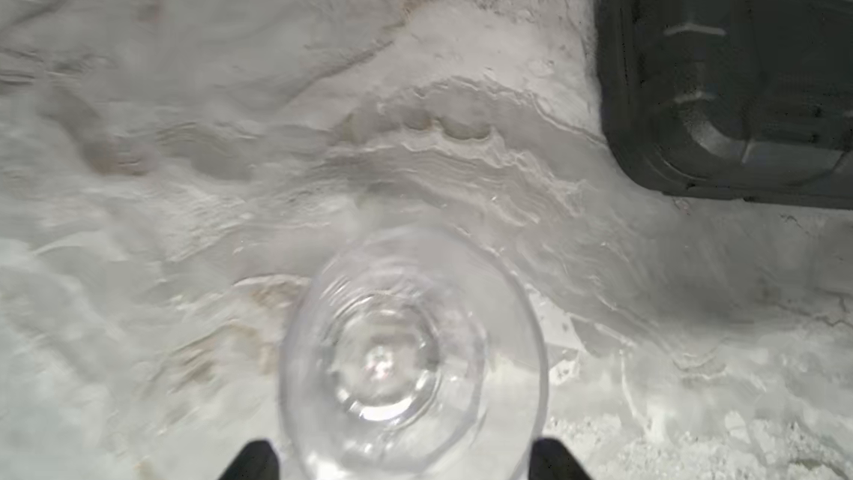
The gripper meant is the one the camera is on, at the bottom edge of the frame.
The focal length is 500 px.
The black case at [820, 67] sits 27.0 centimeters from the gripper's fingertips.
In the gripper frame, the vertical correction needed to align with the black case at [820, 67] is 2.5 centimeters up.
